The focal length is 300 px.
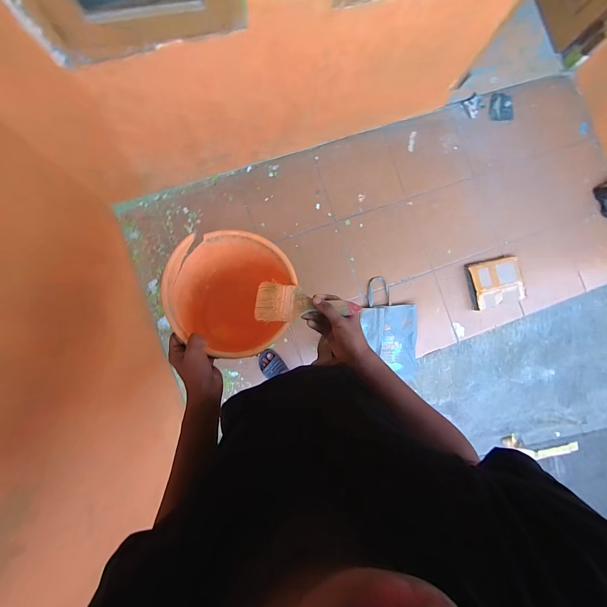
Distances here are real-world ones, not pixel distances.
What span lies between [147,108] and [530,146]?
1.934 meters

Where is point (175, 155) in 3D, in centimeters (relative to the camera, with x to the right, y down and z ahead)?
(-56.4, -65.2, 132.6)

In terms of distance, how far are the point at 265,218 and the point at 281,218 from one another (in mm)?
81

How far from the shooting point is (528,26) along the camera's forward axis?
1747mm

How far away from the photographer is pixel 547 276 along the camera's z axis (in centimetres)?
162.3

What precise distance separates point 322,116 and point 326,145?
170 mm

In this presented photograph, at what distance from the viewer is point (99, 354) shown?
0.979 m

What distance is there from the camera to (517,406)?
1.796m

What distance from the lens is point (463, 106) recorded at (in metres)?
1.637

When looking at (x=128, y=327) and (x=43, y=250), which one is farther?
(x=128, y=327)

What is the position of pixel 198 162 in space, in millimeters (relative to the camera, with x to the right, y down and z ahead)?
(-491, -657, 1405)

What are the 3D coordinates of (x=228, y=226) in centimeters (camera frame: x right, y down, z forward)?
(-37.8, -39.0, 152.5)

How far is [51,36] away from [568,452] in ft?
9.837

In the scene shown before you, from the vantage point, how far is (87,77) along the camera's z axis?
2.900ft

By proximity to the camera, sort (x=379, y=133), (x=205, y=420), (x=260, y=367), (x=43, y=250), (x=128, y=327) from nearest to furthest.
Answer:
(x=205, y=420) → (x=43, y=250) → (x=128, y=327) → (x=260, y=367) → (x=379, y=133)

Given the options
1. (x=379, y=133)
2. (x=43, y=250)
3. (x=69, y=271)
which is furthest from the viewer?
(x=379, y=133)

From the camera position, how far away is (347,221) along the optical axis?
1561 mm

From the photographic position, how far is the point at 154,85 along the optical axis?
1018 mm

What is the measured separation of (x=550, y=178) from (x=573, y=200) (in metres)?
0.193

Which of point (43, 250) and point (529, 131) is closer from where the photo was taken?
point (43, 250)

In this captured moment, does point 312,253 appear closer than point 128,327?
No

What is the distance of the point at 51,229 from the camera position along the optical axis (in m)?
0.801

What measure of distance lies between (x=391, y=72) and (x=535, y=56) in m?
1.251
